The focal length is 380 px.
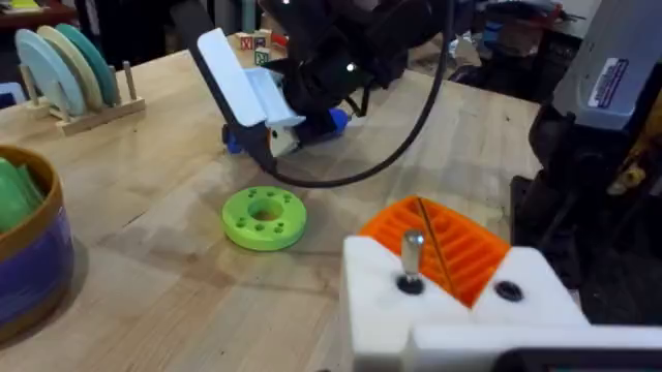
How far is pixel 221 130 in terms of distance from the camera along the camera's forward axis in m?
0.566

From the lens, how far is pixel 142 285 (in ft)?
1.079

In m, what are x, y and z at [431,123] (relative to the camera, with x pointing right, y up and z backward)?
(0.192, 0.123, -0.696)

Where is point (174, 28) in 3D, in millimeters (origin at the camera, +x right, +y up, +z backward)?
(-925, 971, -2264)

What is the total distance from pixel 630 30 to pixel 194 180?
45.6cm

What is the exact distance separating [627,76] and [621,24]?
4.6cm

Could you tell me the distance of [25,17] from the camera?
1.178 meters

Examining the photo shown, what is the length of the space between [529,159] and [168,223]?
0.565 meters

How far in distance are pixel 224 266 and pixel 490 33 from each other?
75.10 inches

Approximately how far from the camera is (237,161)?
1.656ft

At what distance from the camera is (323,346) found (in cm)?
30.6

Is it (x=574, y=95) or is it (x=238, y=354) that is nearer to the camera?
(x=238, y=354)

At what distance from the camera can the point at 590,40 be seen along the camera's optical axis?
352 millimetres

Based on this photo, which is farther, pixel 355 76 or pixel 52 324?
pixel 355 76

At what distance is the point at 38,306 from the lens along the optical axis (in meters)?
0.273

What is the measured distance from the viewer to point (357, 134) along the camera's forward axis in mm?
618

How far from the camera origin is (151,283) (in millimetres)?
332

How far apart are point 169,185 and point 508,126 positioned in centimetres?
62.7

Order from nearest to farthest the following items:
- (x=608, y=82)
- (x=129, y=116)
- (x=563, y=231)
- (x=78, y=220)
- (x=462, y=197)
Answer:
1. (x=608, y=82)
2. (x=78, y=220)
3. (x=563, y=231)
4. (x=462, y=197)
5. (x=129, y=116)

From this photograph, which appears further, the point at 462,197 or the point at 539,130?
the point at 462,197

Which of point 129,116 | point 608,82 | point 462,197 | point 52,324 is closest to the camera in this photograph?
point 52,324

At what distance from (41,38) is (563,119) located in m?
0.598

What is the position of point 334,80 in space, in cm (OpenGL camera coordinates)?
(0.6, 11.0, -37.6)
